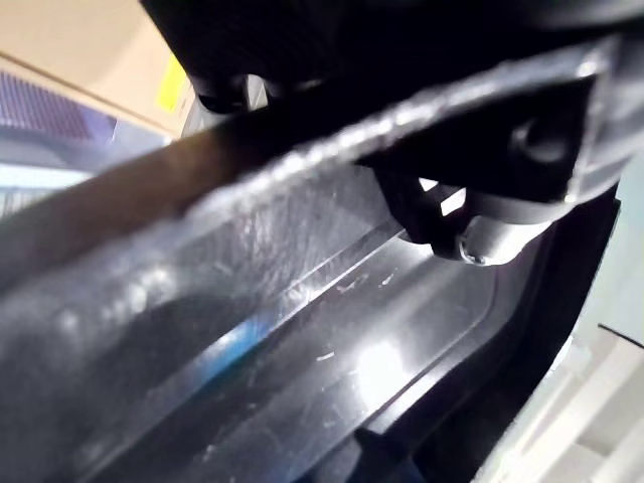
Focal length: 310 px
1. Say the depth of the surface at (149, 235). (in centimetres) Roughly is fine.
around 6 cm
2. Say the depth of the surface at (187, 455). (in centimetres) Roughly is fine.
around 11 cm
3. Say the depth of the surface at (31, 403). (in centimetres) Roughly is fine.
around 10 cm
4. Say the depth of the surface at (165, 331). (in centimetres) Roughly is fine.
around 9 cm
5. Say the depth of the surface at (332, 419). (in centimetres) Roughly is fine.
around 14 cm
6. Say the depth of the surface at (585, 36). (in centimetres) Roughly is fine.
around 4 cm
